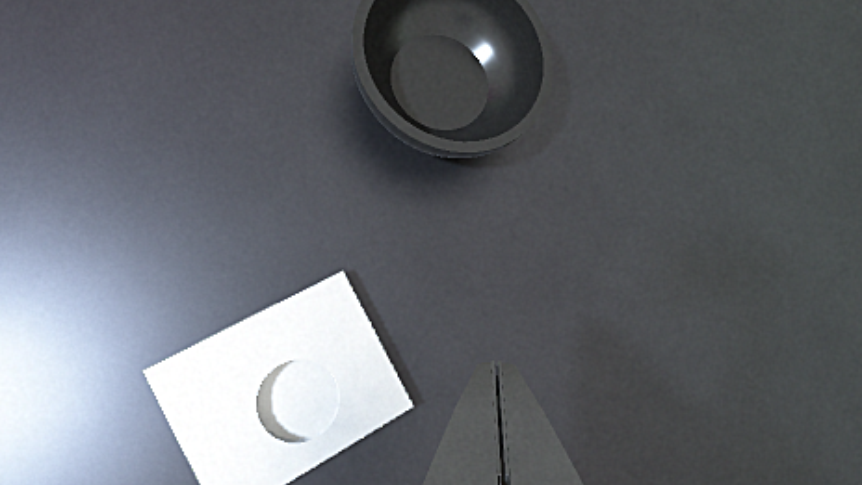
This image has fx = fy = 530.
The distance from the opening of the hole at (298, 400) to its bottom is 0.8 cm.
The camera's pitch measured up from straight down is 17 degrees.
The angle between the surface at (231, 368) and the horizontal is 0 degrees.
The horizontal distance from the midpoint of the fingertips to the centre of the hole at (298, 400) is 4.5 cm.
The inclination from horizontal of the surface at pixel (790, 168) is 0 degrees.
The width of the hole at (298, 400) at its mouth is 3.1 cm.
